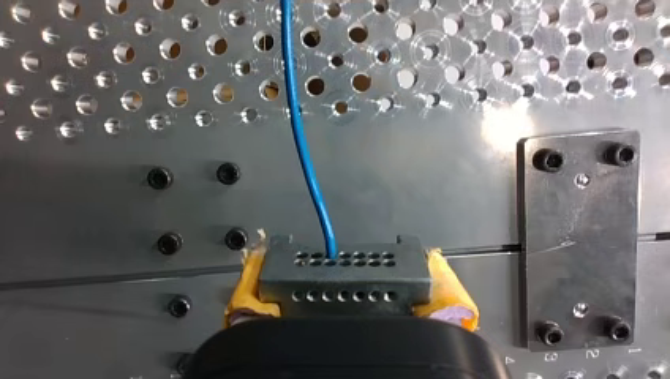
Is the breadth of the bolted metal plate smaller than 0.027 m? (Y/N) N.
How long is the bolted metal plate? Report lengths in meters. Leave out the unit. 0.100
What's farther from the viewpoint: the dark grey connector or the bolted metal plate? bolted metal plate
